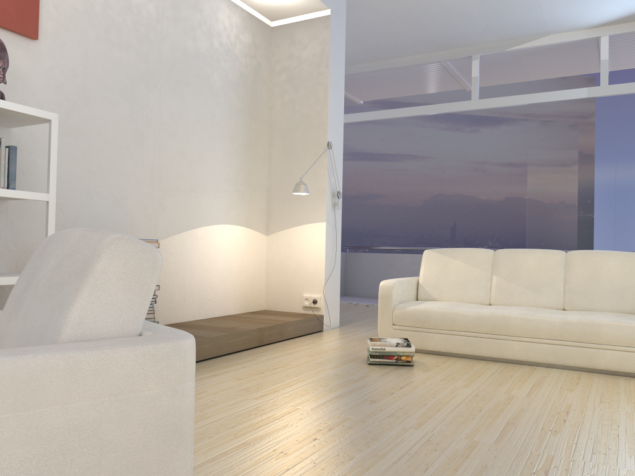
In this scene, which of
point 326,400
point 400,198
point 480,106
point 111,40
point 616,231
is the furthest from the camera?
point 400,198

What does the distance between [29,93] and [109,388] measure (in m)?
2.91

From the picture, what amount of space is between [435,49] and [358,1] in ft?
5.99

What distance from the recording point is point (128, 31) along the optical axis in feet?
13.7

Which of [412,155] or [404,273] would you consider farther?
[412,155]

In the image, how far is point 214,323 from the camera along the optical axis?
470cm

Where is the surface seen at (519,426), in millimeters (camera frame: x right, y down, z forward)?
(955, 888, 2595)

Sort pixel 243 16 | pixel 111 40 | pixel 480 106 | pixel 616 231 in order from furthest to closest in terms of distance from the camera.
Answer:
pixel 480 106 > pixel 616 231 > pixel 243 16 > pixel 111 40

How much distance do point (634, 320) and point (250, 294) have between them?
3.38 metres

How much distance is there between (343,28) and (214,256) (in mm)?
2767

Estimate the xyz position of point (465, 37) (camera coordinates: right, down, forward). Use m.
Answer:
(1.90, -2.58, 7.07)

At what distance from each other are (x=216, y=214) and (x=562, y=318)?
9.97 feet

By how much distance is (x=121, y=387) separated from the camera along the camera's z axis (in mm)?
1267

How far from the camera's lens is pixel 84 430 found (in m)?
1.21

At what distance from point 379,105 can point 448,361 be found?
9.51 meters

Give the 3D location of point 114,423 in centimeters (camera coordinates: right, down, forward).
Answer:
(-46, 42, 125)

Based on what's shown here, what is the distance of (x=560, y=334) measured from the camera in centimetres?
390

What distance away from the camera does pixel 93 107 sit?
392 centimetres

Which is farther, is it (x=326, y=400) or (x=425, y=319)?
(x=425, y=319)

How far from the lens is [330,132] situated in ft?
18.2

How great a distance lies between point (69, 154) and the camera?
374cm

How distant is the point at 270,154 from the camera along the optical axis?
5.84m

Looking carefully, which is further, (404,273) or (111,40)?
(404,273)
